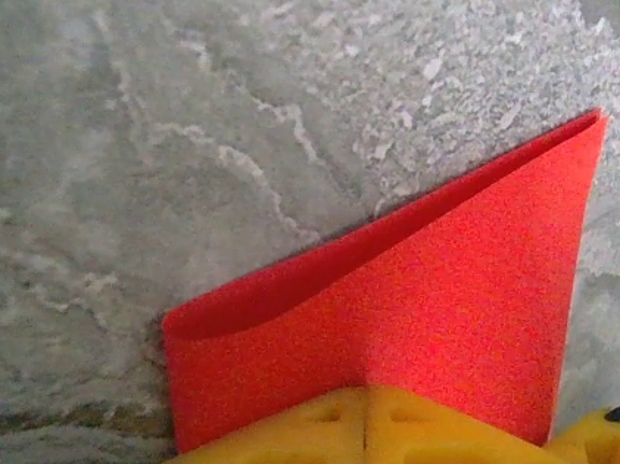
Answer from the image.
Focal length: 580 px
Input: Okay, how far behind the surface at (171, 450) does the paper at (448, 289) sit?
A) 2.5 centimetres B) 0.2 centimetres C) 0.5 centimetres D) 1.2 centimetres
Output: A
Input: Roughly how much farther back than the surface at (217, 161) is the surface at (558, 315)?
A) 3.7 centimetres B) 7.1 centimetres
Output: B
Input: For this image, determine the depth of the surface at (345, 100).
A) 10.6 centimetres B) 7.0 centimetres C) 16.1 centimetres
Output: B
